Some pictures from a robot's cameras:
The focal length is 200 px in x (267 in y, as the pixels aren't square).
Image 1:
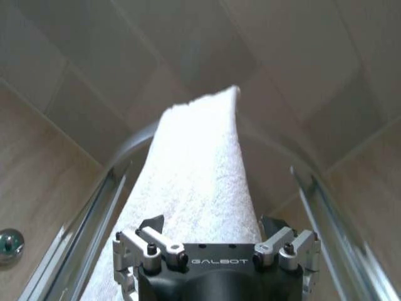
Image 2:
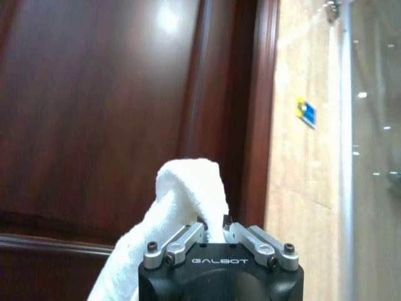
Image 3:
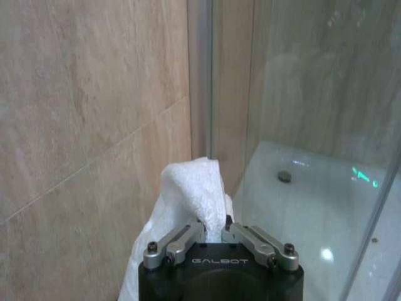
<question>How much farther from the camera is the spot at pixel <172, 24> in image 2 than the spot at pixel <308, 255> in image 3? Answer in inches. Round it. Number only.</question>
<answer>5</answer>
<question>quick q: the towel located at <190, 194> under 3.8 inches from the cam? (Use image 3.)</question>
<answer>no</answer>
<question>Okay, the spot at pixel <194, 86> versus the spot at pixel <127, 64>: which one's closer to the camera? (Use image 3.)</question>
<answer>spot at pixel <127, 64></answer>
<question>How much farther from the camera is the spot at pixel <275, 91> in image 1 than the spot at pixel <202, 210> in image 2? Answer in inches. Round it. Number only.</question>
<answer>29</answer>
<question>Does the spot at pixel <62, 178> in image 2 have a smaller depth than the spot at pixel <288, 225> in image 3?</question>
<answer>yes</answer>
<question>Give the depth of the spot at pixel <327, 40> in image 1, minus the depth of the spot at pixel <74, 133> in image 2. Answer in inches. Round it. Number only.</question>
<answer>15</answer>
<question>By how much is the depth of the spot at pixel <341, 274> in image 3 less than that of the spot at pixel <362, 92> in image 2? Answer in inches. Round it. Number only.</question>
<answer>20</answer>
